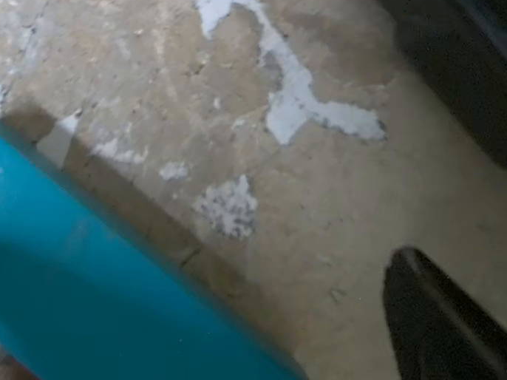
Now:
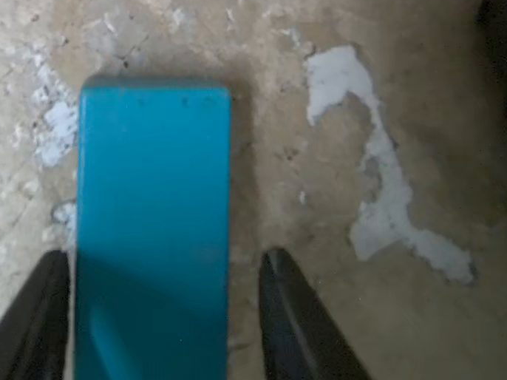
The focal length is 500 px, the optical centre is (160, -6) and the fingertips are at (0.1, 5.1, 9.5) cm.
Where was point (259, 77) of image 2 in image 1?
[153, 11]
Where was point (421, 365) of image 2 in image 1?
[360, 222]
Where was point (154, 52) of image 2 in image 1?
[56, 15]
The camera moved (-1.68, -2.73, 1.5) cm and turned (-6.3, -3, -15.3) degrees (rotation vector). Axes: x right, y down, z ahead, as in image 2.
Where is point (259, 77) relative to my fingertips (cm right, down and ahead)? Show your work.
In image 1: (153, 11)
Lens distortion: small
Corrected for the turn = (153, 11) rotated by (6.3, 3, 15.3) degrees = (182, -42)
Disparity in y = -42 − 77 = -119 px
Pixels from centre = -42 − (-6) = -36 px
Depth = (focal length × move down − pixels from centre × move ahead) ÷ disparity = (500 × (-2.73) − (-36) × 1.5) ÷ (-119) = (-1365 − (-54)) ÷ (-119) = -1311 ÷ (-119) = 11.0 cm
Right of the camera = (x − centre x) × depth ÷ focal length = (259 − 160) × 11.0 ÷ 500 = 2.2 cm
Down from the camera = (y − centre y) × depth ÷ focal length = (77 − (-6)) × 11.0 ÷ 500 = 1.8 cm
Offset = (right, down, depth) − fingertips = (2.2, 1.8, 11.0) − (0.1, 5.1, 9.5) = (2.1, -3.3, 1.5) cm
Is that point where the fingertips would close? no
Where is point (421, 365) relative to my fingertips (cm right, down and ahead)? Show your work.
In image 1: (360, 222)
Lens distortion: small
Corrected for the turn = (360, 222) rotated by (6.3, 3, 15.3) degrees = (321, 209)
Disparity in y = 209 − 365 = -156 px
Pixels from centre = 209 − (-6) = 215 px
Depth = (focal length × move down − pixels from centre × move ahead) ÷ disparity = (500 × (-2.73) − 215 × 1.5) ÷ (-156) = (-1365 − 322.5) ÷ (-156) = -1687.5 ÷ (-156) = 10.8 cm
Right of the camera ≈ 5.7 cm
Down from the camera ≈ 7.5 cm
Offset = (right, down, depth) − fingertips = (5.7, 7.5, 10.8) − (0.1, 5.1, 9.5) = (5.6, 2.4, 1.3) cm
Is that point where the fingertips would close? no
